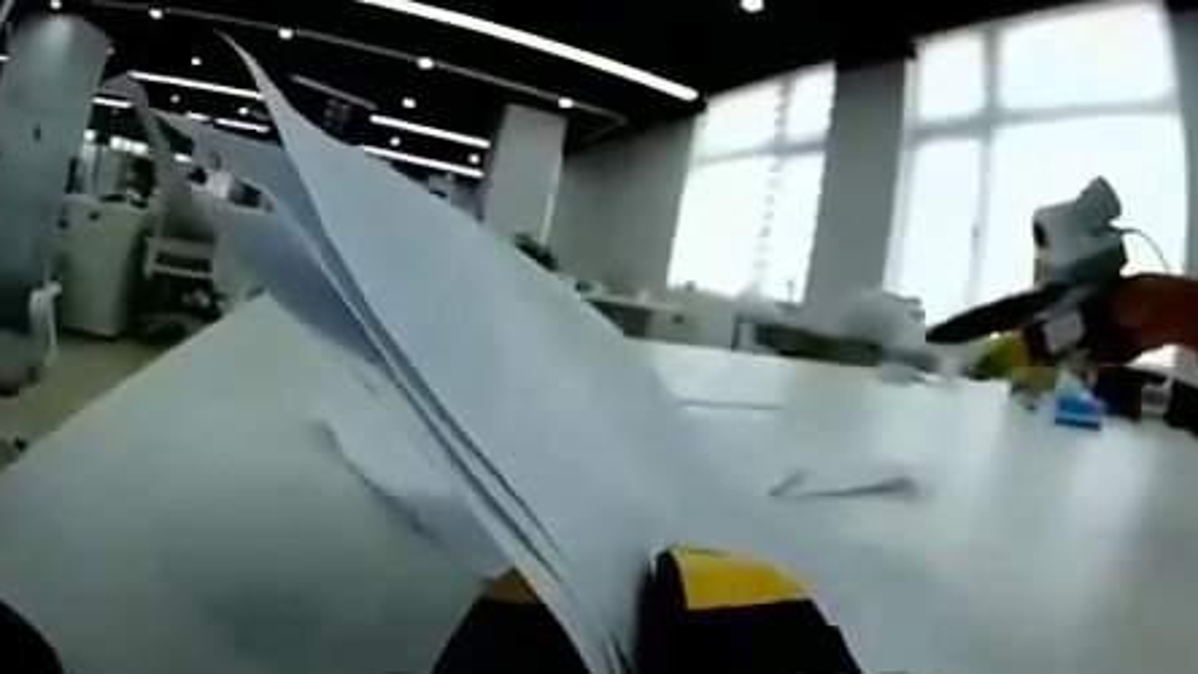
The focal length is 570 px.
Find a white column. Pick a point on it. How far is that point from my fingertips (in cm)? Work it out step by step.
Where the fingertips would meet: pixel (621, 500), depth: about 12.4 cm
White column: pixel (522, 173), depth: about 602.6 cm
Forward = object depth - fingertip depth = 602.6 - 12.4 = 590.2 cm
Right of the fingertips: about -119.5 cm
Down from the fingertips: about -122.3 cm
Distance = sqrt(forward^2 + right^2 + down^2) = sqrt(590.2^2 + (-119.5)^2 + (-122.3)^2) = 614.5 cm
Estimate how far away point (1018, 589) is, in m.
0.212
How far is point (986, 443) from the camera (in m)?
0.612
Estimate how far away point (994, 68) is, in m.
2.531
